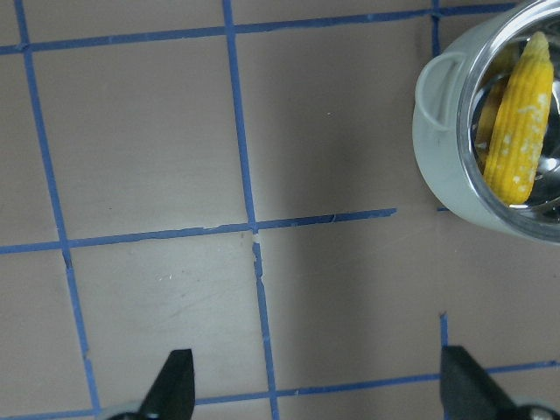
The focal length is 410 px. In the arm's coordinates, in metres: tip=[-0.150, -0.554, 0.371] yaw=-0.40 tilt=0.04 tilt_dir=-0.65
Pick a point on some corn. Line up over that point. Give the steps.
Corn: at (521, 118)
Going straight down, the gripper lands at: (282, 220)
Gap right in the image ~ 0.250 m
Gap up in the image ~ 0.117 m
Image right, in the arm's axes = (cos(yaw), sin(yaw)) = (cos(-0.40), sin(-0.40)) = (0.921, -0.389)
Image up, in the arm's axes = (-sin(yaw), cos(yaw)) = (0.389, 0.921)
Move = gap right * image right + gap up * image up = 0.250 * (0.921, -0.389) + 0.117 * (0.389, 0.921) = (0.276, 0.011) m
Target = tip + move = (-0.150, -0.554) + (0.276, 0.011) = (0.126, -0.543) m
Distance to move = sqrt(0.276**2 + 0.011**2) = 0.276 m
Lined up before the move (within 0.02 m)? 0.276 >= 0.02, so no
